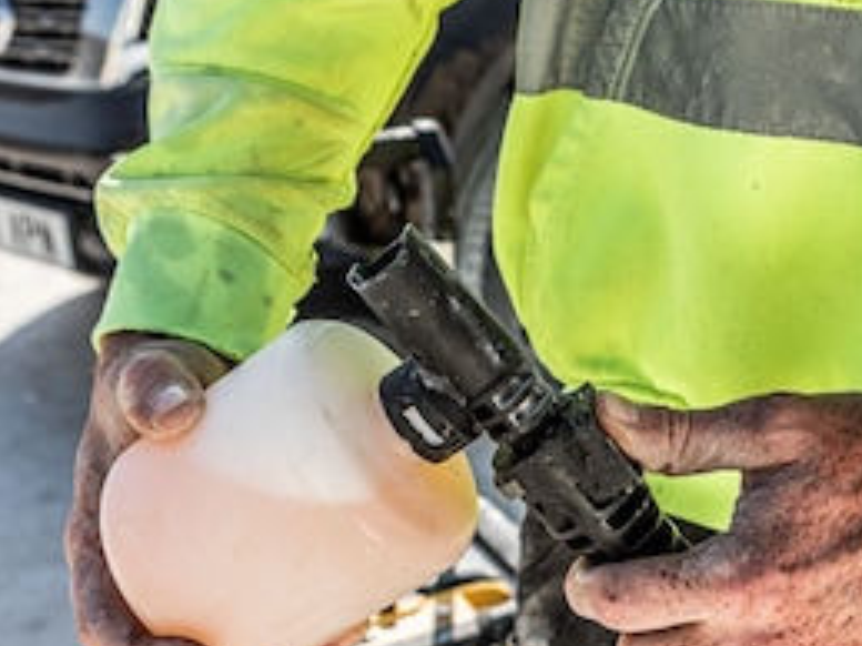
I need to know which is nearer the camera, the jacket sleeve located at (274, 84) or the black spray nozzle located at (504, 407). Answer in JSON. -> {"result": "black spray nozzle"}
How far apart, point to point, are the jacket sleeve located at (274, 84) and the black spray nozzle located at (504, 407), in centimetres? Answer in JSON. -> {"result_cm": 24.0}
